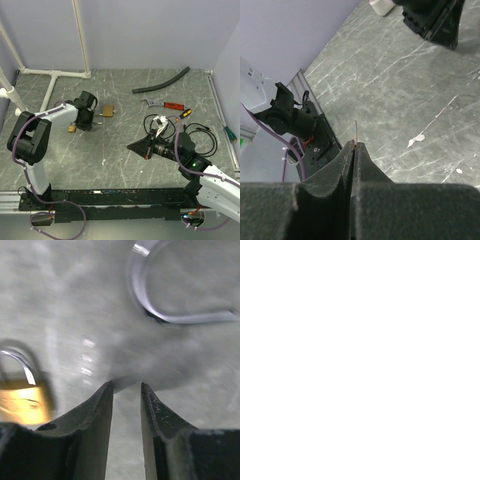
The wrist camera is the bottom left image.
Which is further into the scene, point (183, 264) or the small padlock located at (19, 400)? the small padlock located at (19, 400)
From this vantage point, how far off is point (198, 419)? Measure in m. 0.16 meters
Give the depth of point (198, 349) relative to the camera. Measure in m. 0.13 meters
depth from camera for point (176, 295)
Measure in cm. 12 centimeters
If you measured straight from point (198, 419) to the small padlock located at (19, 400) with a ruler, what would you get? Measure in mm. 129 millimeters
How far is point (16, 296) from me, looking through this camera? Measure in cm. 13 centimeters
